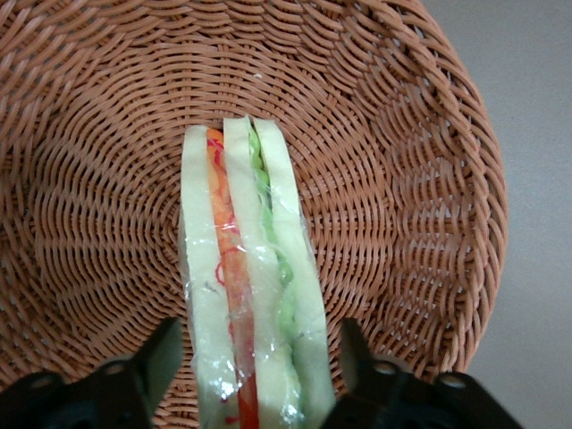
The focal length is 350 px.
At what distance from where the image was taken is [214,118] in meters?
0.195

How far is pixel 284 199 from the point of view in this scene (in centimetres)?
15.2

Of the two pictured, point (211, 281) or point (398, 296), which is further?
point (398, 296)

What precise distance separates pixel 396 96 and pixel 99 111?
0.159 metres

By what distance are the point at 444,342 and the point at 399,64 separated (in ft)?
0.450

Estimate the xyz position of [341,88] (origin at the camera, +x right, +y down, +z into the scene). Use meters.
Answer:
(0.029, -0.071, 0.189)

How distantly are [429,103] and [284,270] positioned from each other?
0.102 m

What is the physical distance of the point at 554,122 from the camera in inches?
8.26

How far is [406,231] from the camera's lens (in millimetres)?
200

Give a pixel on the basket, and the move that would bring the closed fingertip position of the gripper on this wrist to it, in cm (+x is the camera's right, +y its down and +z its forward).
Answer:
[402, 179], offset (7.6, -7.5, 3.0)

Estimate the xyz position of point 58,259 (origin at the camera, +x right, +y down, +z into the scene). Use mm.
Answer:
(-139, 24, 208)

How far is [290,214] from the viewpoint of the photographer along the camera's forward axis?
0.149 m

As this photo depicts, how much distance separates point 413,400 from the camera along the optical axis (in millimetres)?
103

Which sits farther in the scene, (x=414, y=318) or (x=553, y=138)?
(x=553, y=138)

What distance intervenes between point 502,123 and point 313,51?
12.4 cm

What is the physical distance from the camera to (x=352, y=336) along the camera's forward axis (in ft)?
0.439

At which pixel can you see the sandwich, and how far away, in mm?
[246,295], 127 mm

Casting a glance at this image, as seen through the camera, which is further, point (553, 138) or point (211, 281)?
point (553, 138)

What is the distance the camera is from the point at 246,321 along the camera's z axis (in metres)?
0.123
